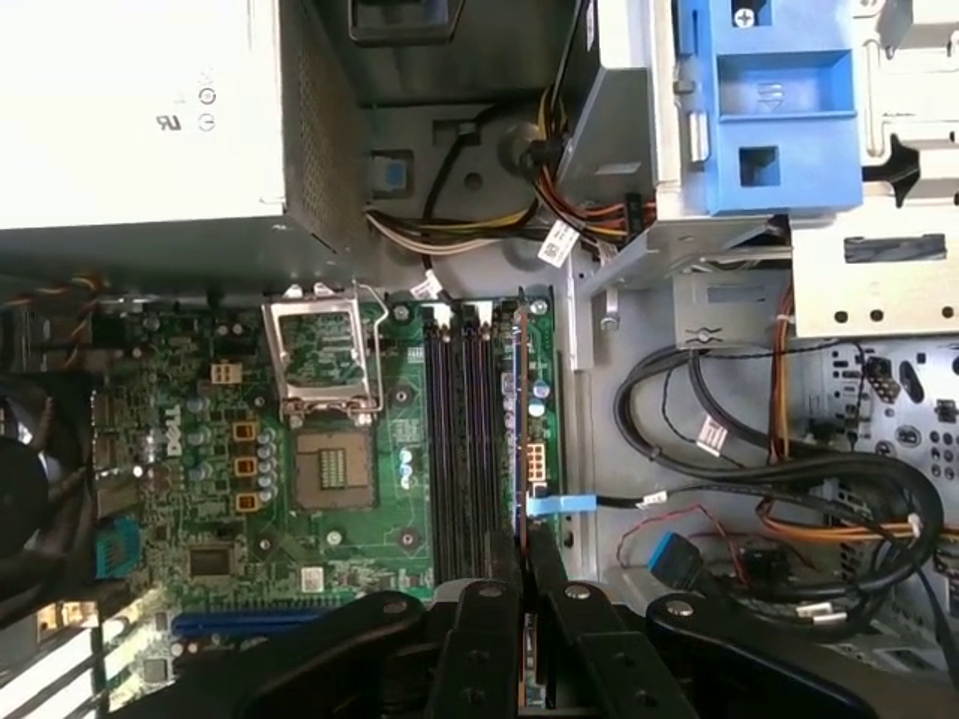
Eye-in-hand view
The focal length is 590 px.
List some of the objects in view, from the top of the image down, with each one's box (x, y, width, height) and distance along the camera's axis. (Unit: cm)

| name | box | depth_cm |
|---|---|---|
| blue cable connector | [677, 0, 186, 216] | 16.3 |
| green computer motherboard | [93, 300, 469, 367] | 30.7 |
| black cable bundle | [614, 348, 330, 293] | 28.8 |
| black cooling fan | [0, 373, 96, 255] | 23.6 |
| blue cable connector | [526, 494, 72, 23] | 29.2 |
| blue cable connector | [647, 532, 57, 58] | 27.7 |

